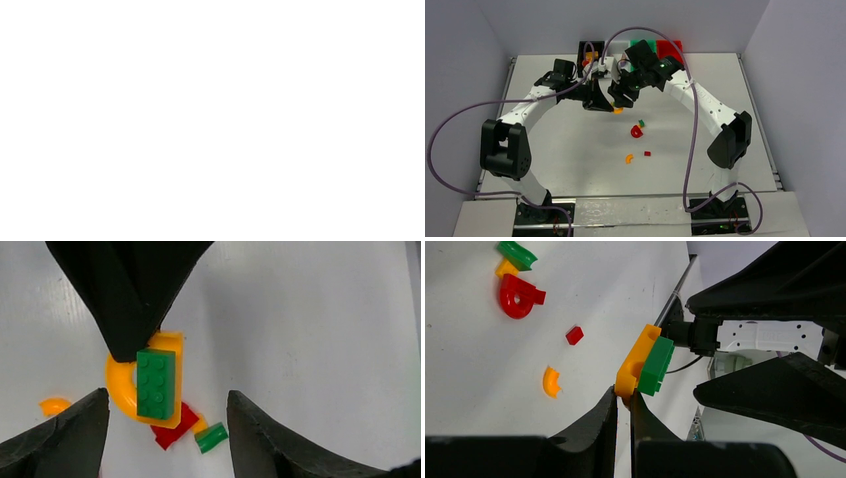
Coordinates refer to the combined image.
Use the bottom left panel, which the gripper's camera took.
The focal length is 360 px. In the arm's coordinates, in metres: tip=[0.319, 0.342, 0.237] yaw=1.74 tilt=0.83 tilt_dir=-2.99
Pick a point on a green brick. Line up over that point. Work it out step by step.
Green brick: at (157, 382)
Going straight down, the gripper lands at: (167, 391)
Offset right in the image ≈ -0.004 m
Offset up in the image ≈ 0.005 m
Image right, in the arm's axes = (cos(yaw), sin(yaw)) = (cos(1.74), sin(1.74)) = (-0.168, 0.986)
Image up, in the arm's axes = (-sin(yaw), cos(yaw)) = (-0.986, -0.168)
Move = offset right · image right + offset up · image up = -0.004 · (-0.168, 0.986) + 0.005 · (-0.986, -0.168) = (-0.004, -0.005) m
Goal = tip + move = (0.319, 0.342) + (-0.004, -0.005) = (0.315, 0.337) m
Length of the move = √((-0.004)² + (-0.005)²) = 0.006 m
Lined up already (within 0.02 m)? 0.006 < 0.02, so yes
